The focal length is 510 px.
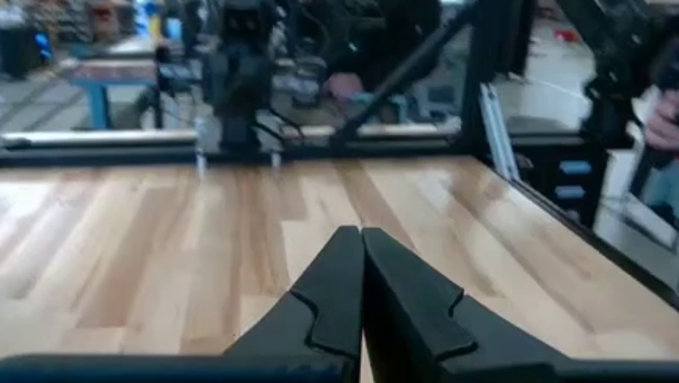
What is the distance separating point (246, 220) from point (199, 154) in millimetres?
185

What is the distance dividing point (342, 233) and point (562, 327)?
330 mm

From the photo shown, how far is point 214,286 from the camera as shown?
403 mm

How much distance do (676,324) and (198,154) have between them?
0.526m

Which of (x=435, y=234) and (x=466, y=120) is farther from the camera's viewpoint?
(x=466, y=120)

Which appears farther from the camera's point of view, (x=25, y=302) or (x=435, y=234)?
(x=435, y=234)

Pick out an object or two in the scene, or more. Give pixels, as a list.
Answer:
- person (388, 18)

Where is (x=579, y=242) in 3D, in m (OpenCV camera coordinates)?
(0.227, 0.048, 0.495)

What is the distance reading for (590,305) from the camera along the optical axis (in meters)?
0.403

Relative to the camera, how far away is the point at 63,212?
0.500 m

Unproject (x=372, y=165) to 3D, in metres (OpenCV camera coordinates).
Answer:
(0.041, -0.034, 0.657)

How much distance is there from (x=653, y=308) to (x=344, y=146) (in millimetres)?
408

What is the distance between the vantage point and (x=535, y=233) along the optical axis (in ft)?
1.663

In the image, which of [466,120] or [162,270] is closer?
[162,270]

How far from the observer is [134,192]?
55.5cm

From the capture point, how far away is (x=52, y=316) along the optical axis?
358 millimetres

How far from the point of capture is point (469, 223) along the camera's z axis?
1.703 feet

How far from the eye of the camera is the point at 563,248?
0.480 meters
